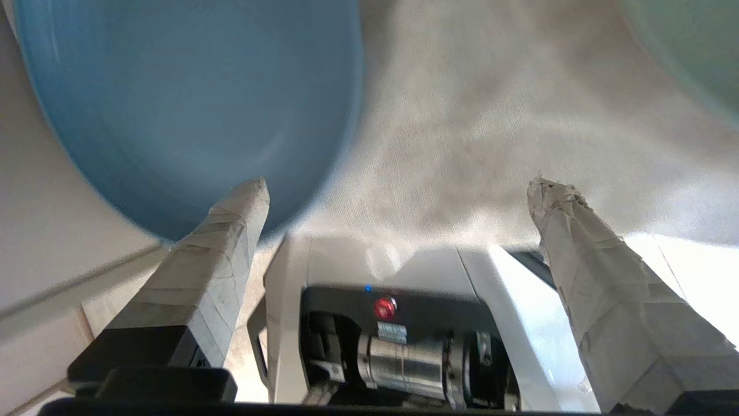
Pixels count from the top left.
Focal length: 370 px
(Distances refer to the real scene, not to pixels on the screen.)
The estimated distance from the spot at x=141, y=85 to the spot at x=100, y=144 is 4.2 centimeters.
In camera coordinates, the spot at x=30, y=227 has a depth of 21.9 centimeters.
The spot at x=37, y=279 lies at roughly 22.1 centimeters from the camera.
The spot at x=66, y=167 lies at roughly 23.6 centimeters from the camera.
